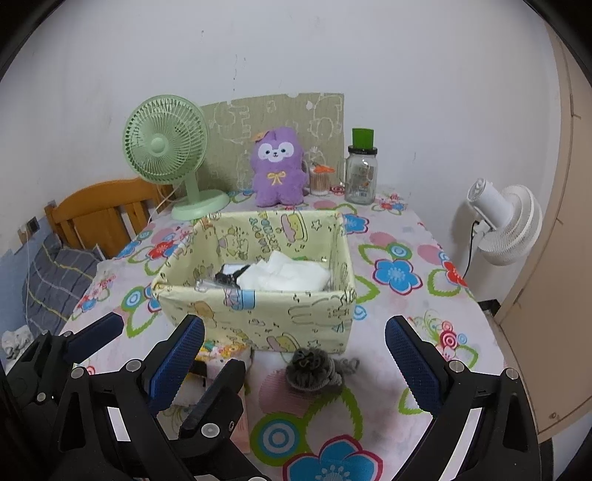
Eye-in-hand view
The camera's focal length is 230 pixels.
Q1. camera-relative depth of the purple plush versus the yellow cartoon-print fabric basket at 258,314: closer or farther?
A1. farther

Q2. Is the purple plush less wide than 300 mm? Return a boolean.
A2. true

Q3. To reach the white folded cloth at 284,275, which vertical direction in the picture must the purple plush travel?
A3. down

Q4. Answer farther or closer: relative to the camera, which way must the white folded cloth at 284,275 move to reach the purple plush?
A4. farther

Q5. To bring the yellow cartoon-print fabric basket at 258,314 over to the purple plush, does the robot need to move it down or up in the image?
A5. up

